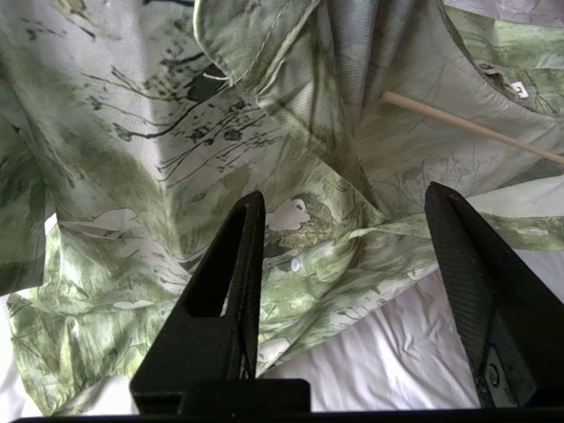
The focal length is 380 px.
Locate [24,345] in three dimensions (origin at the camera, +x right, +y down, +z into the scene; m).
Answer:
(-0.317, 0.166, 0.485)

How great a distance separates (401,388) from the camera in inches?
24.21

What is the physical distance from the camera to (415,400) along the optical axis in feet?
2.01

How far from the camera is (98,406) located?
0.49m

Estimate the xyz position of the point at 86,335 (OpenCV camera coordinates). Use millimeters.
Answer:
(-245, 156, 489)

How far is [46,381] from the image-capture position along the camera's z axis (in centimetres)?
47.8

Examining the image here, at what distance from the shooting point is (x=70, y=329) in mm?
488

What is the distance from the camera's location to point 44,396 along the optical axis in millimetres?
472

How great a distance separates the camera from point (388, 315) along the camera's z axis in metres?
0.66

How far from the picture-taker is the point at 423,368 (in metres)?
0.64

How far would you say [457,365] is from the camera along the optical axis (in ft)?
2.17

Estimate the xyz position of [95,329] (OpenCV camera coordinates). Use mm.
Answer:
(-234, 149, 490)
